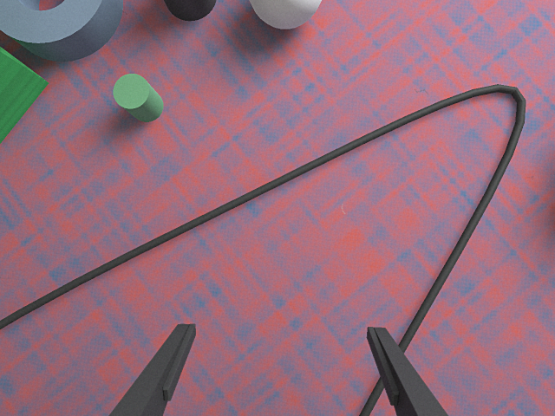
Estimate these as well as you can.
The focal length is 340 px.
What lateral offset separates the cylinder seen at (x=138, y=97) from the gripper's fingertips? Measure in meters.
left by 0.073 meters
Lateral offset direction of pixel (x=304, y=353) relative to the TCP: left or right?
right
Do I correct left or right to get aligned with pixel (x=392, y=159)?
right
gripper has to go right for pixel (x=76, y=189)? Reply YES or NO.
NO
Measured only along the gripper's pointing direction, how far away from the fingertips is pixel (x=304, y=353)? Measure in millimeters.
44 millimeters
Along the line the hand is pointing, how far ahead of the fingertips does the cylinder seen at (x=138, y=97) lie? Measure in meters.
0.073 meters
